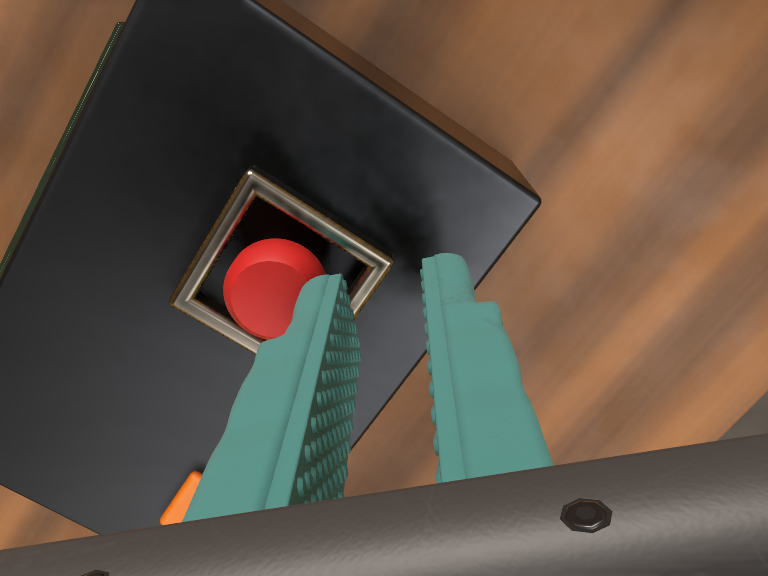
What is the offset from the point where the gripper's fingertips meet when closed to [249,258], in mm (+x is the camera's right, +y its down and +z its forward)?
(-37, -13, -3)

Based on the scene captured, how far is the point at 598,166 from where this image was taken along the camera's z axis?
245 mm

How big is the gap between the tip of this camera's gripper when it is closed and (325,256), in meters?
0.028

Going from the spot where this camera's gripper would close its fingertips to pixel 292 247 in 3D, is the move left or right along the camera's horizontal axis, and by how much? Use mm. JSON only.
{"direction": "left", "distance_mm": 26}

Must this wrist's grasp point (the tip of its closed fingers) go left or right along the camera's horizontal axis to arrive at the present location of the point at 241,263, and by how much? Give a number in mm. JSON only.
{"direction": "left", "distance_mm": 39}

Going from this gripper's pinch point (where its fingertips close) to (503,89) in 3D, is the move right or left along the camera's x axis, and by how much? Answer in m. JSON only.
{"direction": "right", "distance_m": 0.039}

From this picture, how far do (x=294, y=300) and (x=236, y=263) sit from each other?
0.018 m

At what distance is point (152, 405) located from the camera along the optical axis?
8.69 inches

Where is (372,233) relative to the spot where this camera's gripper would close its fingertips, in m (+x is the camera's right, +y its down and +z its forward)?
(-0.005, -0.020, 0.013)

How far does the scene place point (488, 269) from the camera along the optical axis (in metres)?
0.202

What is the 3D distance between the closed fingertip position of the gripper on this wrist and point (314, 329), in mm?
40

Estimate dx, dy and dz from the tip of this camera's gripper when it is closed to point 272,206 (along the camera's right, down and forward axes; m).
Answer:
(-0.033, -0.028, 0.010)

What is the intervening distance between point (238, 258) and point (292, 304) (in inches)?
0.74

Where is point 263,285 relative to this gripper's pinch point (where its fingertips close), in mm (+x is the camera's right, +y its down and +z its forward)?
(-34, -6, -2)

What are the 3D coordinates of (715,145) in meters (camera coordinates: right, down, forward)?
(0.116, -0.050, 0.241)

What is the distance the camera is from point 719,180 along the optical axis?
246mm

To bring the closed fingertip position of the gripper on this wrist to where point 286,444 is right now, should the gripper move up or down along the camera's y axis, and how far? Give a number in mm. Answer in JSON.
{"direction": "down", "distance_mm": 20}

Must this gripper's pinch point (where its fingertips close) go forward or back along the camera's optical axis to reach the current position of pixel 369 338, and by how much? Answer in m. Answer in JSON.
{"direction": "forward", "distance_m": 0.025}

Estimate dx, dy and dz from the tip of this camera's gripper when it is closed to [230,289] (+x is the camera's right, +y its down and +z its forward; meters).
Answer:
(-0.043, -0.004, -0.001)

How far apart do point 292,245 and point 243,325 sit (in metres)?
0.026
